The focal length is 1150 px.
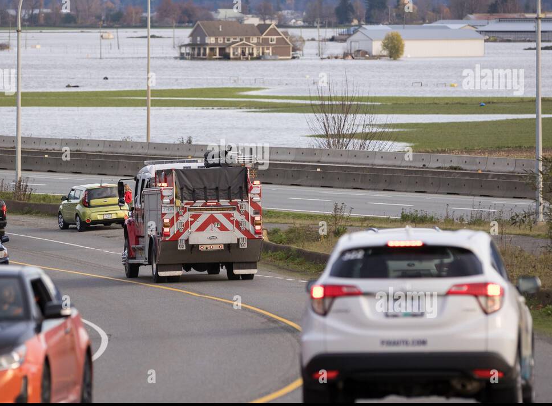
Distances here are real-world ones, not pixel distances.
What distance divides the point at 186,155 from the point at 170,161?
105 feet

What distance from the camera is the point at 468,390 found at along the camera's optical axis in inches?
386

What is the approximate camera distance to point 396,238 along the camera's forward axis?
10.2 m

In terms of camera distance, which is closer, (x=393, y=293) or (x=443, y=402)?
(x=393, y=293)

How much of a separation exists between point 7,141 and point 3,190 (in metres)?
22.8

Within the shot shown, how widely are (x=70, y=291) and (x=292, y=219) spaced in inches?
591

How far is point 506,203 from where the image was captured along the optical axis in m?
42.9

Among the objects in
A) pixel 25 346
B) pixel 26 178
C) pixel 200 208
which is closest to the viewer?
pixel 25 346

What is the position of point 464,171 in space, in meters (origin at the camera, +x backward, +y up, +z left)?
(-49.28, 1.34, -8.03)

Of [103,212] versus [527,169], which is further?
[527,169]

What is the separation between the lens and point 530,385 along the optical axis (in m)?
10.8

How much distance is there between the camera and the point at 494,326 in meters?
9.71

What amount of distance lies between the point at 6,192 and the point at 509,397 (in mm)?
39816

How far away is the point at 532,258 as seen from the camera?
24.2m

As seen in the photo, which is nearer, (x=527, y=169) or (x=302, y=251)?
(x=302, y=251)

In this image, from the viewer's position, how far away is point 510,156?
63.3m

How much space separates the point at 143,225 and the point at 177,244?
143cm

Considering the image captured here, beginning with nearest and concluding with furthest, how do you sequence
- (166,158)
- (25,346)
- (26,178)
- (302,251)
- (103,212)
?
(25,346)
(302,251)
(103,212)
(26,178)
(166,158)

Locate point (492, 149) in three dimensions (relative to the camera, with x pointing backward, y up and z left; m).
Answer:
(-69.17, 3.21, -12.93)

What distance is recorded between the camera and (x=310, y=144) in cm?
7950

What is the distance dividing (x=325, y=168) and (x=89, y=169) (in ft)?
43.4

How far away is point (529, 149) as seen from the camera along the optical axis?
6792 centimetres

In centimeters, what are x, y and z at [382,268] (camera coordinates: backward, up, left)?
(-1010, -57, -93)
